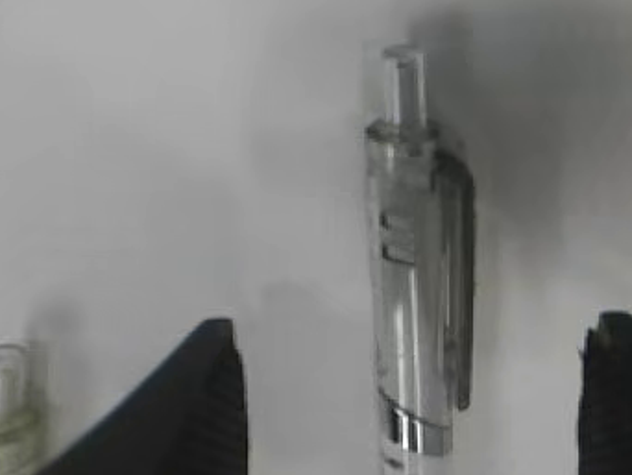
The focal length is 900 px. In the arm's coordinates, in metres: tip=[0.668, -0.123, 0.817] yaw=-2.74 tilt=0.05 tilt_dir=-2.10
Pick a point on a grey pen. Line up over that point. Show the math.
Grey pen: at (418, 352)
Going straight down, the gripper lands at: (404, 295)
Error right in the image ≈ 0.002 m
Error up in the image ≈ -0.010 m
Image right, in the arm's axes = (cos(yaw), sin(yaw)) = (cos(-2.74), sin(-2.74)) = (-0.920, -0.391)
Image up, in the arm's axes = (-sin(yaw), cos(yaw)) = (0.391, -0.920)
Move = error right * image right + error up * image up = 0.002 * (-0.920, -0.391) + (-0.010) * (0.391, -0.920) = (-0.006, 0.008) m
Target = tip + move = (0.668, -0.123) + (-0.006, 0.008) = (0.662, -0.115) m
Length of the move = sqrt((-0.006)^2 + 0.008^2) = 0.010 m
Lined up already (within 0.02 m)? 0.010 < 0.02, so yes
